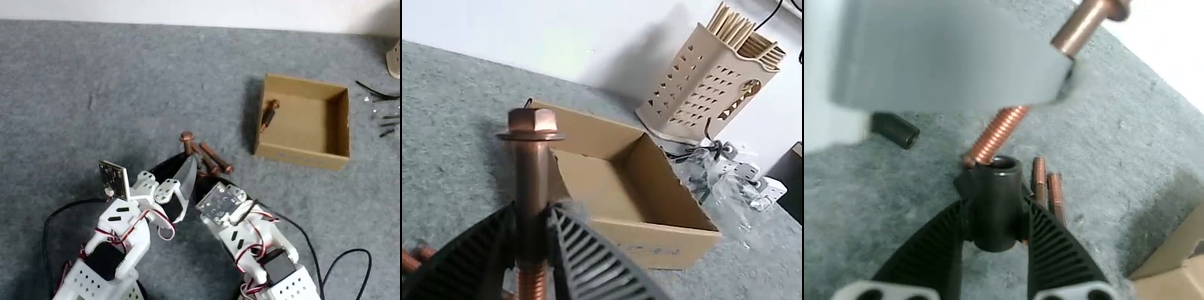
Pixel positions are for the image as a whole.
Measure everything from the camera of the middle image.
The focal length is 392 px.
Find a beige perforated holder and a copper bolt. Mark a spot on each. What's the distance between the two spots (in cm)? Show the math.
Beige perforated holder: pixel (707, 81), depth ≈ 54.2 cm
Copper bolt: pixel (531, 223), depth ≈ 11.4 cm
Offset in the image plane ≈ 25.7 cm
Depth offset = 54.2 - 11.4 = 42.8 cm
Distance = √(offset in the image plane² + depth offset²) = √(25.7² + 42.8²) = 49.9 cm
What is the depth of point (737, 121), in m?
0.867
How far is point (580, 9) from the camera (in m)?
0.527
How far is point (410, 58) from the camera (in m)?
0.416
